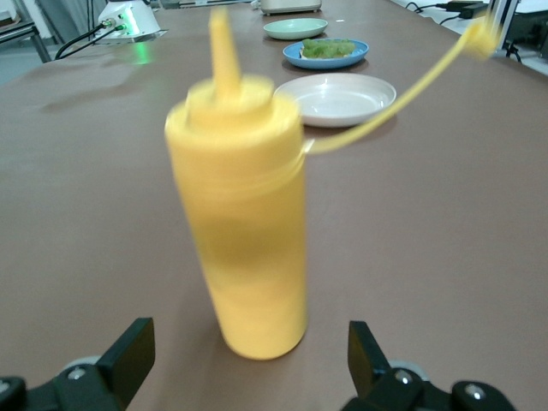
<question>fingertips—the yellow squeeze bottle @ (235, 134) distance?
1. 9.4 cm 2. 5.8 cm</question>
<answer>1</answer>
